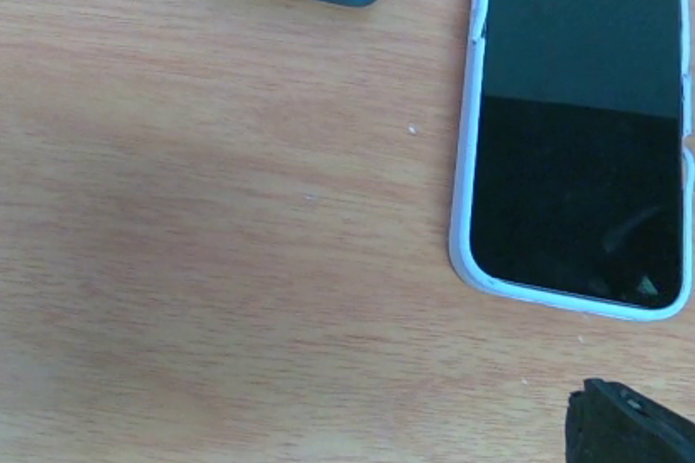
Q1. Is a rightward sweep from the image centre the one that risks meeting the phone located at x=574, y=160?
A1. yes

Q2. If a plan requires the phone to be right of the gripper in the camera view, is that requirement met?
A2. yes

